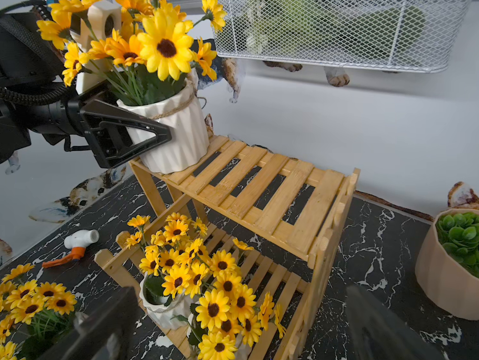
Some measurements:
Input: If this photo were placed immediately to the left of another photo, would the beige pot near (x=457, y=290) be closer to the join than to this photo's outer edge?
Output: Yes.
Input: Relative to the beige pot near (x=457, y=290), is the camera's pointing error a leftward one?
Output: Yes.
